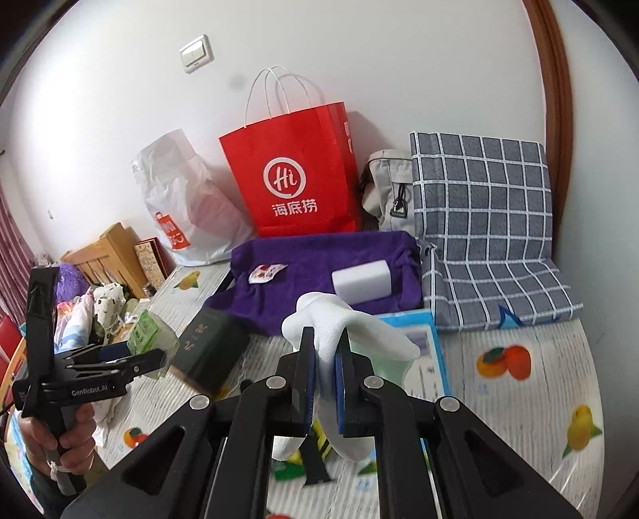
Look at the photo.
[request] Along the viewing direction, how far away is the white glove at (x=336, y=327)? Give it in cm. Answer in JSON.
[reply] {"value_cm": 10.9}
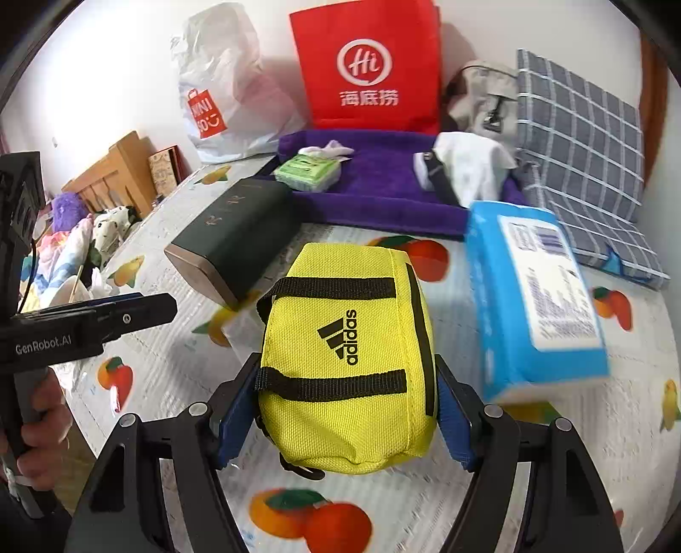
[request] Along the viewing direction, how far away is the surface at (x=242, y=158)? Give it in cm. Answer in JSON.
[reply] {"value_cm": 43.4}
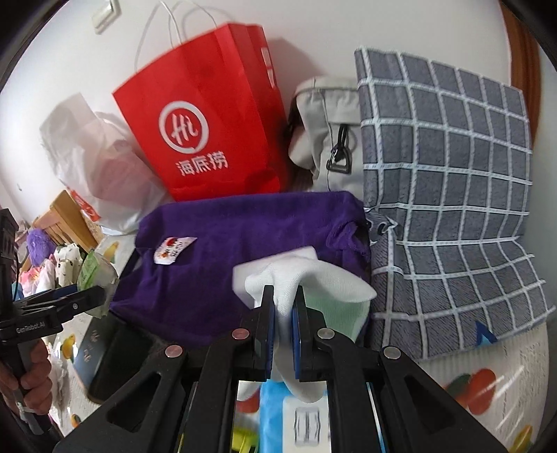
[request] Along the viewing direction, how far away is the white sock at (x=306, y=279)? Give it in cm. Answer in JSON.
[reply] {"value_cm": 11.9}
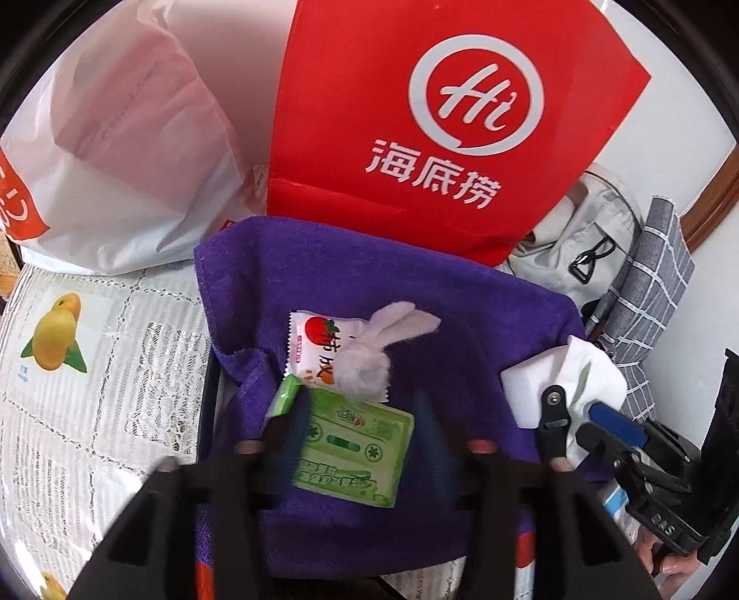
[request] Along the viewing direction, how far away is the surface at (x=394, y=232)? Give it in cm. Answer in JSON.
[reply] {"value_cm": 21.7}
